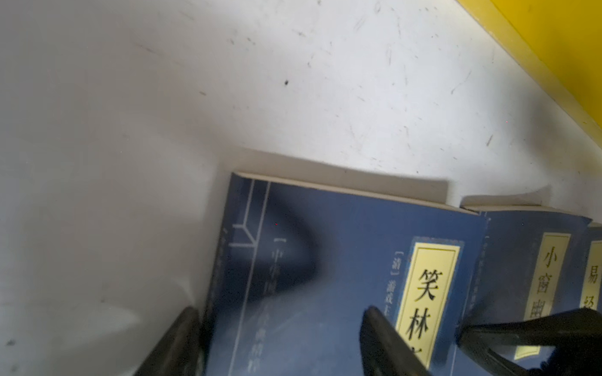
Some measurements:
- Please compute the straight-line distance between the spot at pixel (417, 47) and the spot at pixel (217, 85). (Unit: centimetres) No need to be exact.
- 9 cm
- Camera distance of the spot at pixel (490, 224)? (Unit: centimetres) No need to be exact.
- 18 cm
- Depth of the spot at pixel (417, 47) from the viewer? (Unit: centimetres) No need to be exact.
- 13 cm
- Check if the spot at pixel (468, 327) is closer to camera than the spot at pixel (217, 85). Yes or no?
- no
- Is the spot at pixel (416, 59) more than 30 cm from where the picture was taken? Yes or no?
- no
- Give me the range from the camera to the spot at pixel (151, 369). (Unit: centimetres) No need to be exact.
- 7 cm
